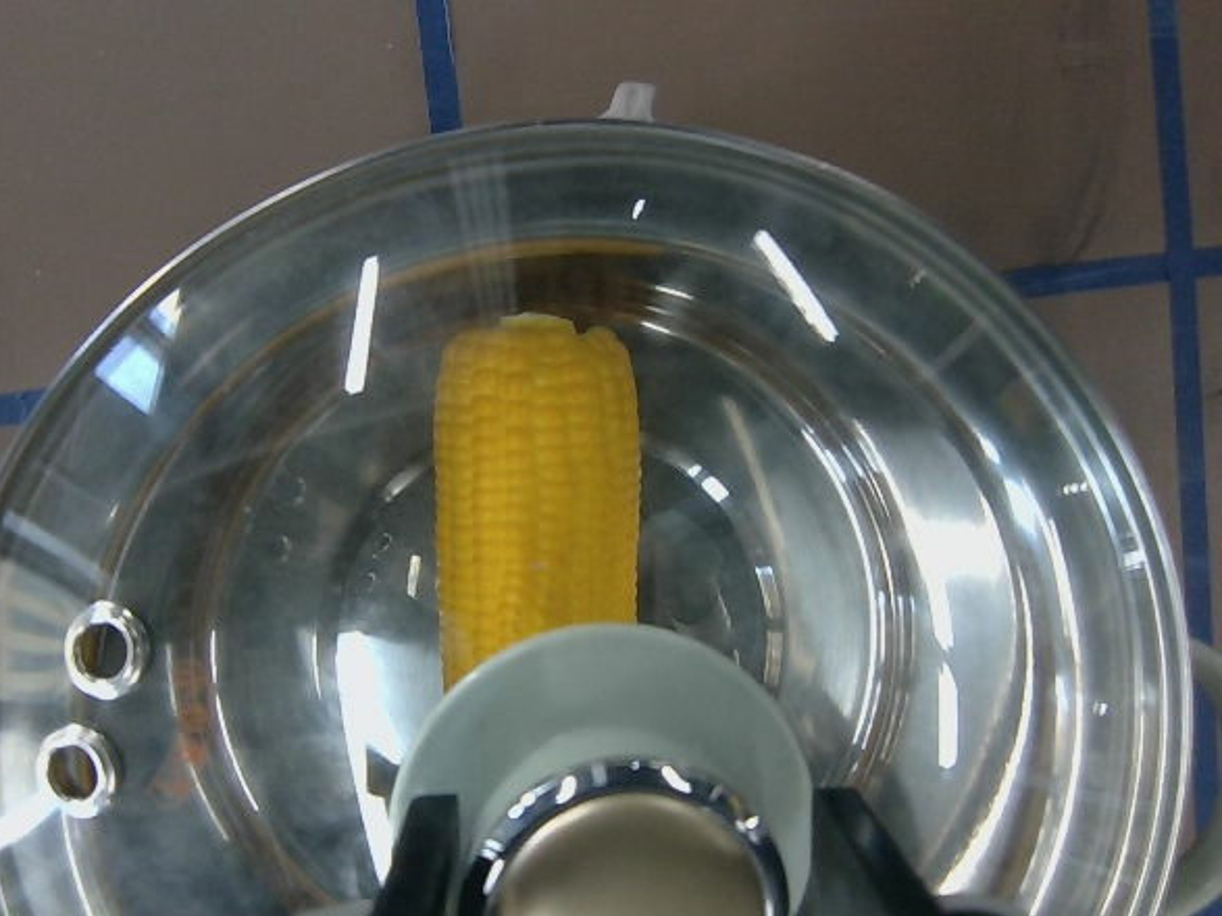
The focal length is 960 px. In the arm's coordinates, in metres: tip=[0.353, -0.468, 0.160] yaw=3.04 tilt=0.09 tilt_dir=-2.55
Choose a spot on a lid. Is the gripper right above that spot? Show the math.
Lid: at (900, 515)
Spot straight below the gripper: (633, 838)
Gap right in the picture ≈ 0.079 m
Gap up in the picture ≈ 0.046 m
Picture right, in the arm's axes = (cos(yaw), sin(yaw)) = (cos(3.04), sin(3.04)) = (-0.995, 0.101)
Picture up, in the arm's axes = (-sin(yaw), cos(yaw)) = (-0.101, -0.995)
Move = gap right · picture right + gap up · picture up = 0.079 · (-0.995, 0.101) + 0.046 · (-0.101, -0.995) = (-0.083, -0.038) m
Target = tip + move = (0.353, -0.468) + (-0.083, -0.038) = (0.270, -0.506) m
Length of the move = √((-0.083)² + (-0.038)²) = 0.091 m
Lined up (within 0.02 m)? 0.091 ≥ 0.02, so no
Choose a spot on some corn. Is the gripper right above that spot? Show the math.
Corn: at (536, 398)
Spot straight below the gripper: (633, 838)
Gap right in the picture ≈ -0.012 m
Gap up in the picture ≈ 0.076 m
Picture right, in the arm's axes = (cos(yaw), sin(yaw)) = (cos(3.04), sin(3.04)) = (-0.995, 0.101)
Picture up, in the arm's axes = (-sin(yaw), cos(yaw)) = (-0.101, -0.995)
Move = gap right · picture right + gap up · picture up = -0.012 · (-0.995, 0.101) + 0.076 · (-0.101, -0.995) = (0.004, -0.077) m
Target = tip + move = (0.353, -0.468) + (0.004, -0.077) = (0.357, -0.545) m
Length of the move = √(0.004² + (-0.077)²) = 0.077 m
Lined up (within 0.02 m)? 0.077 ≥ 0.02, so no
